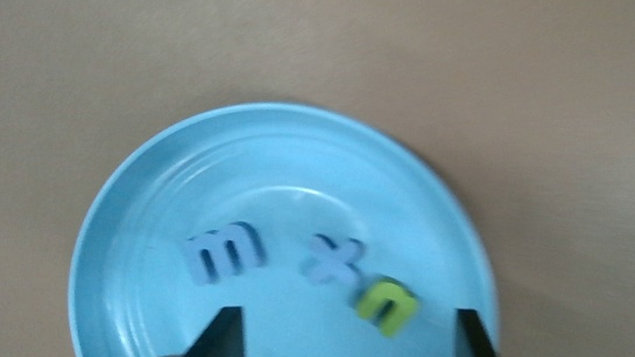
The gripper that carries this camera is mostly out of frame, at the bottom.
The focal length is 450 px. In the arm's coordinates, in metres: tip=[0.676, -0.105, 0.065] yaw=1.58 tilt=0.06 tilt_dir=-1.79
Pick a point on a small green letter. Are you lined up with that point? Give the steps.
Small green letter: pixel (387, 300)
Going straight down, the gripper lands at: (362, 289)
Gap right in the image ≈ 0.012 m
Gap up in the image ≈ -0.005 m
Image right, in the arm's axes = (cos(yaw), sin(yaw)) = (cos(1.58), sin(1.58)) = (-0.009, 1.000)
Image up, in the arm's axes = (-sin(yaw), cos(yaw)) = (-1.000, -0.009)
Move = gap right × image right + gap up × image up = 0.012 × (-0.009, 1.000) + (-0.005) × (-1.000, -0.009) = (0.005, 0.012) m
Goal = tip + move = (0.676, -0.105) + (0.005, 0.012) = (0.681, -0.093) m
Distance to move = √(0.005² + 0.012²) = 0.013 m
Lined up (within 0.02 m)? 0.013 < 0.02, so yes
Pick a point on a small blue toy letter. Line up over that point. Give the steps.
Small blue toy letter: pixel (216, 253)
Going straight down, the gripper lands at: (362, 289)
Gap right in the image ≈ -0.071 m
Gap up in the image ≈ 0.020 m
Image right, in the arm's axes = (cos(yaw), sin(yaw)) = (cos(1.58), sin(1.58)) = (-0.009, 1.000)
Image up, in the arm's axes = (-sin(yaw), cos(yaw)) = (-1.000, -0.009)
Move = gap right × image right + gap up × image up = -0.071 × (-0.009, 1.000) + 0.020 × (-1.000, -0.009) = (-0.019, -0.071) m
Goal = tip + move = (0.676, -0.105) + (-0.019, -0.071) = (0.657, -0.176) m
Distance to move = √((-0.019)² + (-0.071)²) = 0.073 m
Lined up already (within 0.02 m)? 0.073 ≥ 0.02, so no
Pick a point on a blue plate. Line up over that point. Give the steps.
Blue plate: pixel (311, 207)
Going straight down, the gripper lands at: (362, 289)
Gap right in the image ≈ -0.024 m
Gap up in the image ≈ 0.041 m
Image right, in the arm's axes = (cos(yaw), sin(yaw)) = (cos(1.58), sin(1.58)) = (-0.009, 1.000)
Image up, in the arm's axes = (-sin(yaw), cos(yaw)) = (-1.000, -0.009)
Move = gap right × image right + gap up × image up = -0.024 × (-0.009, 1.000) + 0.041 × (-1.000, -0.009) = (-0.041, -0.024) m
Goal = tip + move = (0.676, -0.105) + (-0.041, -0.024) = (0.635, -0.129) m
Distance to move = √((-0.041)² + (-0.024)²) = 0.048 m
Lined up already (within 0.02 m)? 0.048 ≥ 0.02, so no
